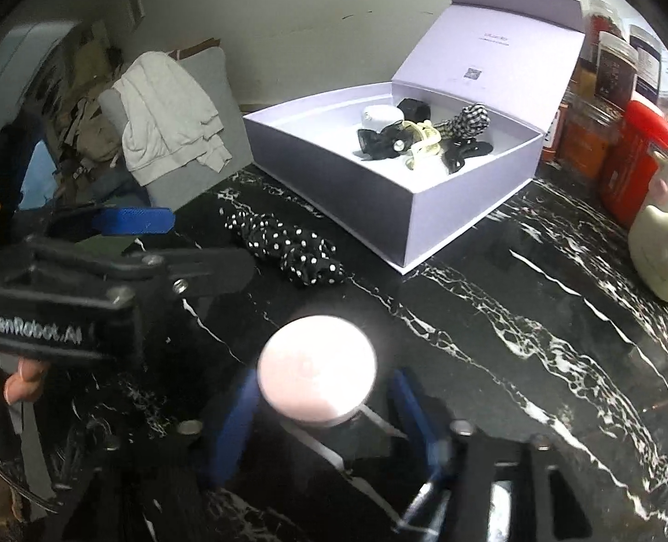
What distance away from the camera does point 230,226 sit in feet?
0.623

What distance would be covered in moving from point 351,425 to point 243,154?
91.4 cm

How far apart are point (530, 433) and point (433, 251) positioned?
129 millimetres

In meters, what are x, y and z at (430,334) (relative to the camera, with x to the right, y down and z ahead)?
(0.052, 0.033, 0.144)

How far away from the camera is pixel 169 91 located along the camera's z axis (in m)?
0.622

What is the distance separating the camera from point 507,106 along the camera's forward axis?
232 millimetres

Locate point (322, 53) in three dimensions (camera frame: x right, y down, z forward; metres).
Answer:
(-0.026, -0.594, 0.601)

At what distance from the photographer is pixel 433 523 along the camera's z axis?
80 mm

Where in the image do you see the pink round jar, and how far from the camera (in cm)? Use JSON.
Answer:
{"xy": [317, 370], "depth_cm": 10.9}

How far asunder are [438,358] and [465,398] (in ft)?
0.086

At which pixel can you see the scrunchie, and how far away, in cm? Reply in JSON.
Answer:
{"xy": [289, 251], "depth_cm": 16.2}

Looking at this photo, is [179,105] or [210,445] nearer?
[210,445]

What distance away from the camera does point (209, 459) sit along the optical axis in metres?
0.062

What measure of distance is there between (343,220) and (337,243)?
19 millimetres

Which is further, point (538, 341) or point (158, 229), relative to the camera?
point (158, 229)

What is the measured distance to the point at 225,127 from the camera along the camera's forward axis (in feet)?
2.606

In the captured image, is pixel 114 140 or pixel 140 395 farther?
pixel 114 140

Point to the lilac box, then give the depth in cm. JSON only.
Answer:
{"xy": [457, 218], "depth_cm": 17.9}

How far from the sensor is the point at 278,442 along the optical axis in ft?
0.368

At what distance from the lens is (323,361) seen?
112 millimetres
